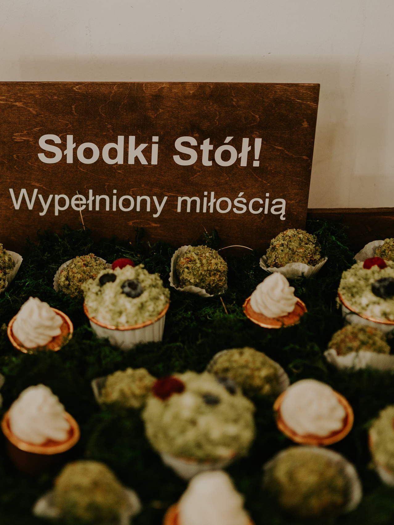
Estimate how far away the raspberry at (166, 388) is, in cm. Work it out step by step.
Opposite edges: (153, 395), (182, 381)
Physical size ≈ 2.1 cm
Size in pixels = √((182 - 153)² + (395 - 381)²) = 32 px
Focal length ≈ 770 px
Depth = focal length · physical size / size in pixels = 770 · 2.1 / 32 = 50.5 cm
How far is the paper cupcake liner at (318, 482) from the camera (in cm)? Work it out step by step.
Opposite edges: (263, 482), (360, 482)
Physical size ≈ 6.0 cm
Size in pixels = 360 - 263 = 97 px
Depth = focal length · physical size / size in pixels = 770 · 6.0 / 97 = 47.6 cm
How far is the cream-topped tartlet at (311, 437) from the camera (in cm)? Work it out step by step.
Opposite edges: (275, 418), (354, 418)
Physical size ≈ 5.1 cm
Size in pixels = 354 - 275 = 79 px
Depth = focal length · physical size / size in pixels = 770 · 5.1 / 79 = 49.7 cm
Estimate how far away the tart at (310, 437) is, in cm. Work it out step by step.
Opposite edges: (275, 416), (354, 416)
Physical size ≈ 5.1 cm
Size in pixels = 354 - 275 = 79 px
Depth = focal length · physical size / size in pixels = 770 · 5.1 / 79 = 49.7 cm
